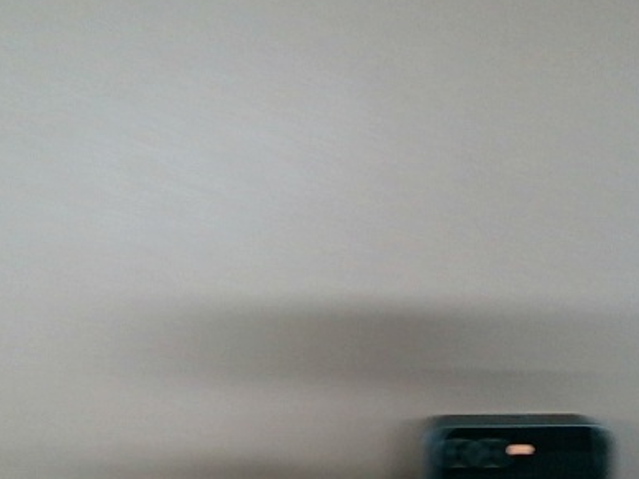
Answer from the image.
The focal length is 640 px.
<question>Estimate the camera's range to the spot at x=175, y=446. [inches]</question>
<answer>10.1</answer>
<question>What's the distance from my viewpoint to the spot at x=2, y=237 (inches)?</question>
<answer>9.9</answer>
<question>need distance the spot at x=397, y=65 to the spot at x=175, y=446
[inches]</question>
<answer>7.0</answer>
